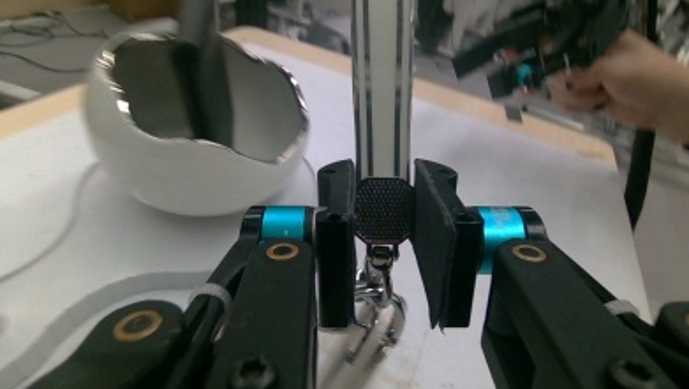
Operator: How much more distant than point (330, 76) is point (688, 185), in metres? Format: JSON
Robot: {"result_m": 1.24}
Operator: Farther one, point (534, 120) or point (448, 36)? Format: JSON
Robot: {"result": "point (448, 36)"}
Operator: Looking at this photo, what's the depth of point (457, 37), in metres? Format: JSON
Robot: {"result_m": 2.40}
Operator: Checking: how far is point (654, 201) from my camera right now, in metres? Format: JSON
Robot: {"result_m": 1.59}
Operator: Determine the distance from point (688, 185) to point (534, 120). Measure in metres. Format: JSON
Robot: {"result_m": 1.83}
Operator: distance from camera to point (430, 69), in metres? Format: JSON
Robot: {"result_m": 2.14}
